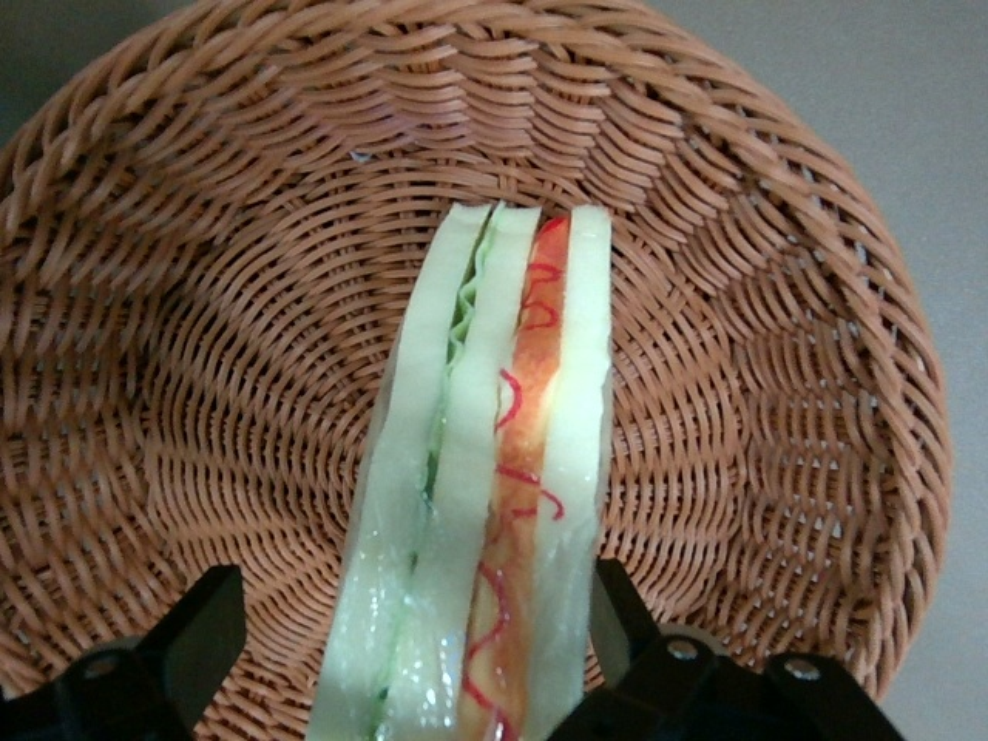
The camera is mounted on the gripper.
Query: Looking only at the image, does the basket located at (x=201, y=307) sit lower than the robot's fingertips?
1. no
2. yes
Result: 1
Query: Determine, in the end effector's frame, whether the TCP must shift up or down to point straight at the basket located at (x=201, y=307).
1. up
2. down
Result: 1
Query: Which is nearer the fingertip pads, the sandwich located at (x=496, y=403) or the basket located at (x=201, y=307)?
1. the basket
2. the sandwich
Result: 2
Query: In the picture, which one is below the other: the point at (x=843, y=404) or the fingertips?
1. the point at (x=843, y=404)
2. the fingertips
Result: 2
